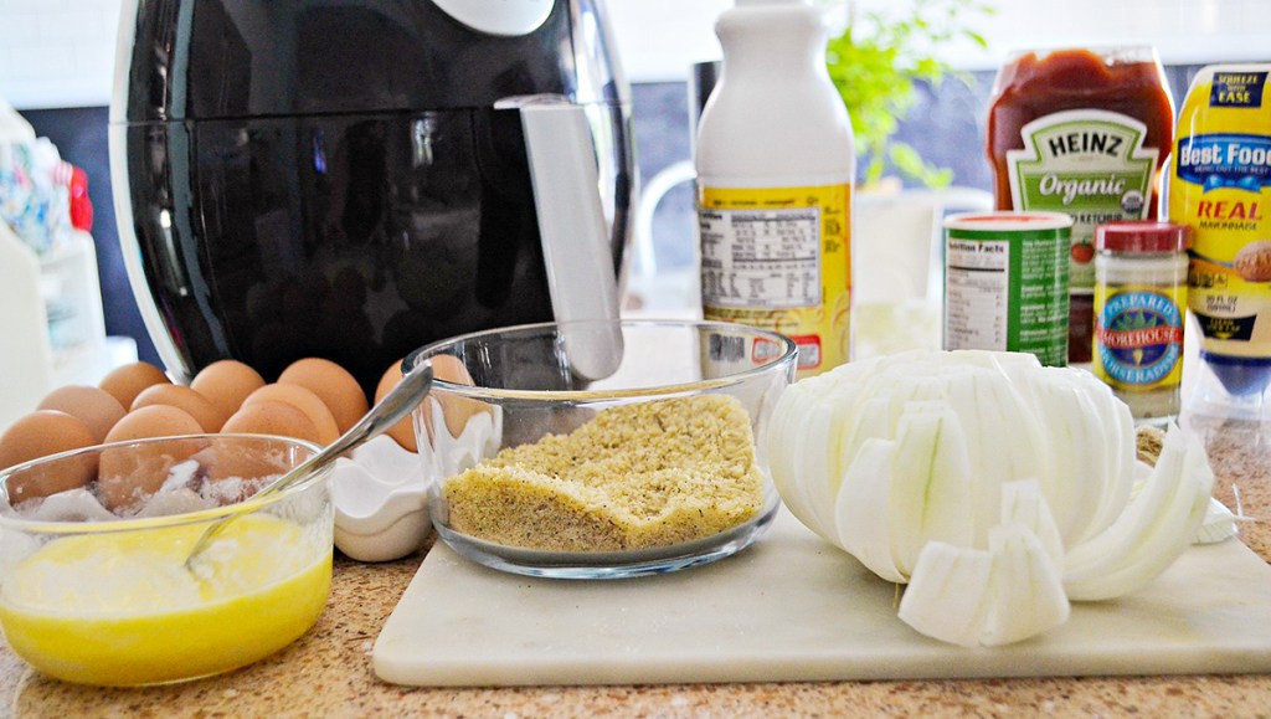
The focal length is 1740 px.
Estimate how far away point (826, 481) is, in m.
0.62
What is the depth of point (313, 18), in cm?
75.8
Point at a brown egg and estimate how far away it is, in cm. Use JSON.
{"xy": [147, 462], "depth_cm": 67.1}
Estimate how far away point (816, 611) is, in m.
0.62
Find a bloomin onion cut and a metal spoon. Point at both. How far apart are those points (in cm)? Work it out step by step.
Bloomin onion cut: pixel (984, 484), depth ~ 59.6 cm
Metal spoon: pixel (338, 447), depth ~ 63.3 cm
Gap in the image plane ~ 22.7 cm
Depth gap = 63.3 - 59.6 = 3.7 cm
Distance = sqrt(gap in the image plane**2 + depth gap**2) = sqrt(22.7**2 + 3.7**2) = 23.0 cm
